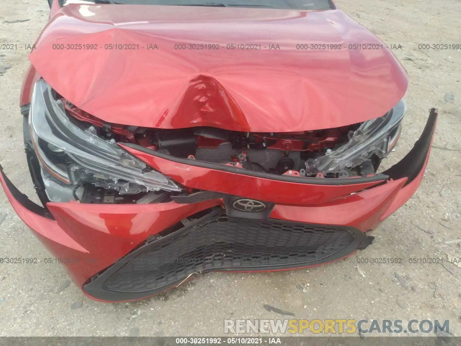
(1) Figure out the length of the dented sheet metal. Measure in centimetres.
Solution: 137 centimetres
(2) bigger one? the lower bumper grille at x=221, y=252 vs the black rubber seal at x=261, y=174
Solution: The lower bumper grille
(3) closer one? the lower bumper grille at x=221, y=252 / the dented sheet metal
Solution: The dented sheet metal
(4) Estimate depth: the black plastic trim at x=122, y=295. Measure in centimetres.
Solution: 164 centimetres
(5) I'd like the real length of the black plastic trim at x=122, y=295, please. Measure in centimetres.
Solution: 110 centimetres
